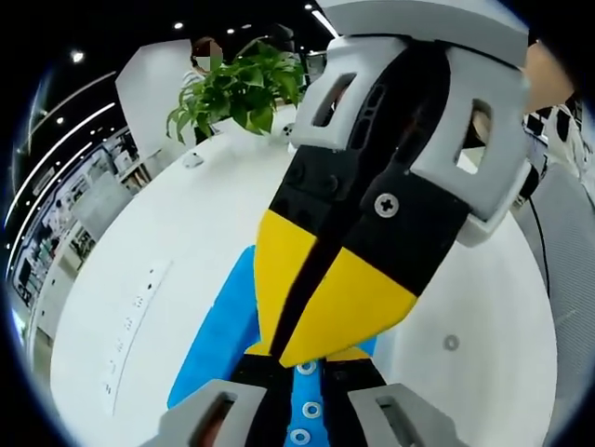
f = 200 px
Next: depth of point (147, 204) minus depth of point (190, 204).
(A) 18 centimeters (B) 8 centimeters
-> B
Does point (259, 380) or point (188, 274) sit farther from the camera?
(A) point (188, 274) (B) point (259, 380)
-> A
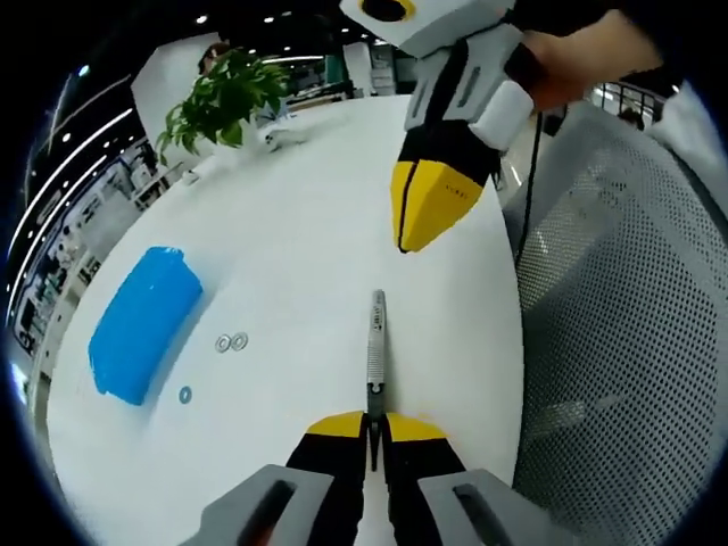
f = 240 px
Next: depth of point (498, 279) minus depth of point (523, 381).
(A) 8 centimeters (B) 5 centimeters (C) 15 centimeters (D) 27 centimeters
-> B
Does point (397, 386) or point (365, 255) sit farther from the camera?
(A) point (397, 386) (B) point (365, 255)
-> B
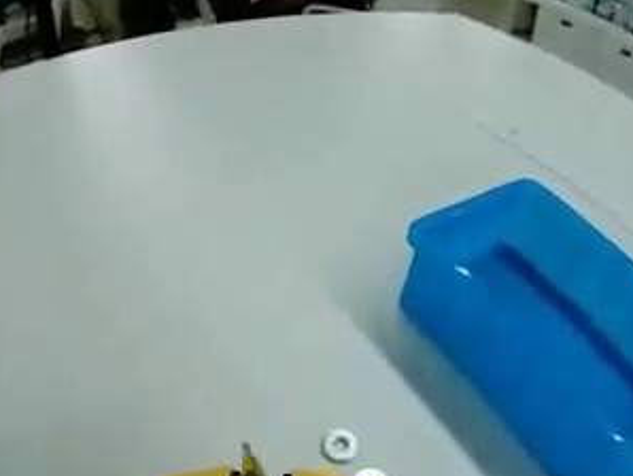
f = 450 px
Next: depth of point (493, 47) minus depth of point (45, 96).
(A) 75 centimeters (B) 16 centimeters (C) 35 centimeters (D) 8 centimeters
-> C
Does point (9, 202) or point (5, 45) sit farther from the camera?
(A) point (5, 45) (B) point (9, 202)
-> A
